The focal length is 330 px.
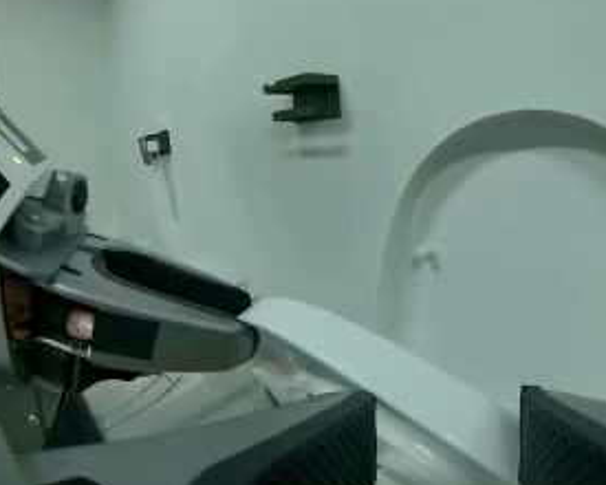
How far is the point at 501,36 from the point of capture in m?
0.419

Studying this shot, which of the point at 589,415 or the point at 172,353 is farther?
the point at 172,353

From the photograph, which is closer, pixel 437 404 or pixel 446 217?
pixel 437 404

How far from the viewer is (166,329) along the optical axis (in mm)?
154

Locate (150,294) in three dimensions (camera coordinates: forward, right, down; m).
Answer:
(0.166, -0.073, 0.024)

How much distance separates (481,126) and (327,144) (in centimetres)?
54.1

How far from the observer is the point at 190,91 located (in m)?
1.293

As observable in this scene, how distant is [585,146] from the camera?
0.216 meters

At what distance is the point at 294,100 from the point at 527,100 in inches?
22.55

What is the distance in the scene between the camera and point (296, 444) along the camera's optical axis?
0.077 metres

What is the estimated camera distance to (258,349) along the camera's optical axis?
0.178m

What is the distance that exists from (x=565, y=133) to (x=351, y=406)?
29.3 centimetres

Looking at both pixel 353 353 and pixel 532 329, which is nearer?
pixel 353 353

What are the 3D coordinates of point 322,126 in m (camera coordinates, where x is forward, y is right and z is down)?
(0.795, 0.037, -0.276)

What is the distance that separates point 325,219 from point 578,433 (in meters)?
0.832

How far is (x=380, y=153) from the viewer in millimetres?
683

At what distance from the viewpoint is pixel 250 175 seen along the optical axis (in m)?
1.099

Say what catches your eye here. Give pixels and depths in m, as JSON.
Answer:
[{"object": "lid", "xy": [538, 254], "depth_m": 0.269}, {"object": "seat", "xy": [382, 380], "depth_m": 0.115}]
